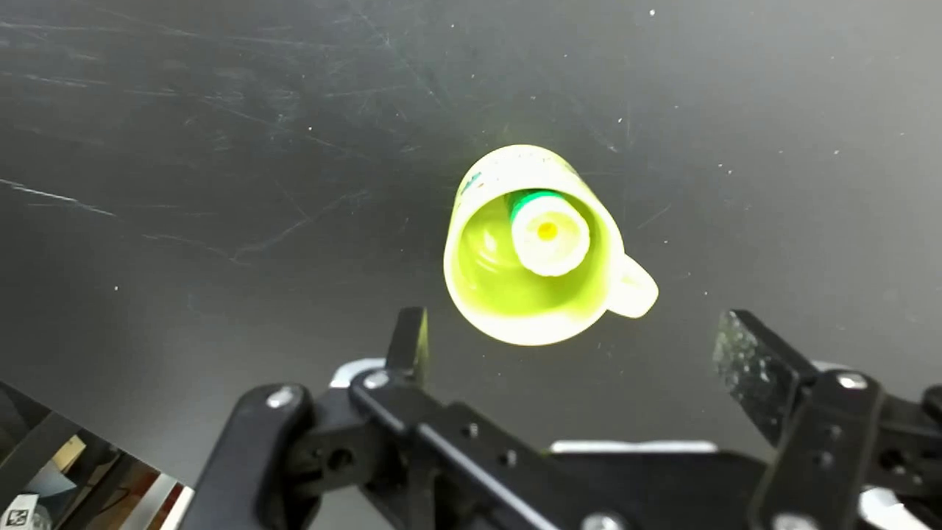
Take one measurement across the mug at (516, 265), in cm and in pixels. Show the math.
Physical size ≈ 8.4 cm
Endpoints: (456, 306), (605, 208)
Size in the image = √((605 − 456)² + (306 − 208)²) = 178 px
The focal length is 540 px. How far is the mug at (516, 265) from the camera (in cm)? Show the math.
Depth = focal length × physical size ÷ size in the image = 540 × 8.4 ÷ 178 = 25.5 cm
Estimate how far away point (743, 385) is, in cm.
14.5
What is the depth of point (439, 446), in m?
0.088
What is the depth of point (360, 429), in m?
0.111
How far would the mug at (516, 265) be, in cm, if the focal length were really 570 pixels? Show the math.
Depth = focal length × physical size ÷ size in the image = 570 × 8.4 ÷ 178 = 26.9 cm
